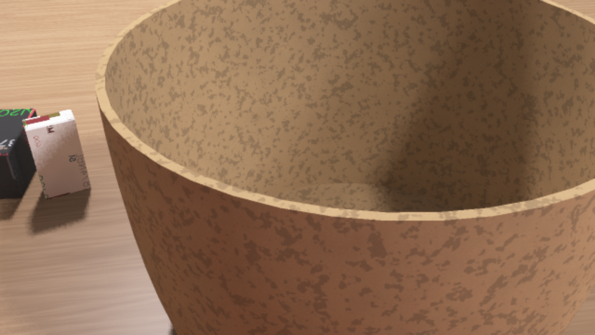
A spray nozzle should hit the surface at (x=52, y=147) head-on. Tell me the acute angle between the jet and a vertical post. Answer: 90°
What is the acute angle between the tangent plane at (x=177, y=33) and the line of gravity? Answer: 1°
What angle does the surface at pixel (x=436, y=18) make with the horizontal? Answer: 88°
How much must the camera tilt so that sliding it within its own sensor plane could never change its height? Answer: 55°
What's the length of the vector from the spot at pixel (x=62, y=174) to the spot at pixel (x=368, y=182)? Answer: 0.190 m
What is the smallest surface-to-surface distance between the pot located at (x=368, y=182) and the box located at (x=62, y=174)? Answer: 0.081 m
